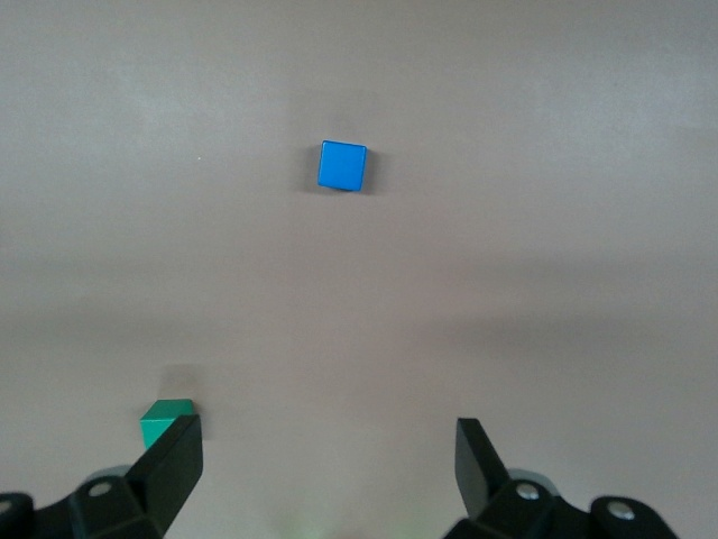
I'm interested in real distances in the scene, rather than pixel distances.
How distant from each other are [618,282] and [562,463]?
278 millimetres

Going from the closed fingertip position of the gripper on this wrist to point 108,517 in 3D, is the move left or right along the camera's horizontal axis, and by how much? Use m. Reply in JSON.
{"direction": "left", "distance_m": 0.046}

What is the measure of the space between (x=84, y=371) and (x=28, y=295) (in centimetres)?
12.4

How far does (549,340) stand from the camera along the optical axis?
1.922 ft

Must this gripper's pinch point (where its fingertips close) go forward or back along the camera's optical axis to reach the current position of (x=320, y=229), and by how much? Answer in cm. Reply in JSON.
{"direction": "forward", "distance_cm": 38.7}

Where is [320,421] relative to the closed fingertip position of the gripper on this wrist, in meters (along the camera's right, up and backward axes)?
(-0.048, -0.154, -0.453)

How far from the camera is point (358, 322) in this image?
58.0 centimetres

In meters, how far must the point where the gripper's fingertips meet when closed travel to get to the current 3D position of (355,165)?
0.37

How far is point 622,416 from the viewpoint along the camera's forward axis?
613 millimetres

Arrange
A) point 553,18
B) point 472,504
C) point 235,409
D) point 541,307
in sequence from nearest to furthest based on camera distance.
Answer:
1. point 472,504
2. point 553,18
3. point 541,307
4. point 235,409

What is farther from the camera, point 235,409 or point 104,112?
point 235,409

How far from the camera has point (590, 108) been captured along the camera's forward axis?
51.5 centimetres

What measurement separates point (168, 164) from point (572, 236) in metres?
0.51

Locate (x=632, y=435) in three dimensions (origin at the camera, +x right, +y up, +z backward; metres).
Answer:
(0.390, -0.236, -0.620)

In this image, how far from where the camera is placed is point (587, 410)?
0.61 meters

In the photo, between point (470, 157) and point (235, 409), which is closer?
point (470, 157)

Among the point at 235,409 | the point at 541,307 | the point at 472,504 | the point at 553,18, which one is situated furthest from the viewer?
the point at 235,409

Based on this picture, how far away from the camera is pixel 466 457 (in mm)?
134

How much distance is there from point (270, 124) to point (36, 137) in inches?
11.32

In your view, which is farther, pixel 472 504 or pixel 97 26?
pixel 97 26

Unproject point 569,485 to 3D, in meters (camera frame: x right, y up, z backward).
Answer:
(0.309, -0.320, -0.641)

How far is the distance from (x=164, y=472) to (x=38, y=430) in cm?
67.0

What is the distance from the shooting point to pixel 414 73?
506 mm

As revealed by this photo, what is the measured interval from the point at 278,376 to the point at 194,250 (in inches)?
8.00

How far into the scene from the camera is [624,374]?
1.960 feet

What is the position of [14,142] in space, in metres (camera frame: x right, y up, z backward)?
(-0.424, 0.158, -0.525)

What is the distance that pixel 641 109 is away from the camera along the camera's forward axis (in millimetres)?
515
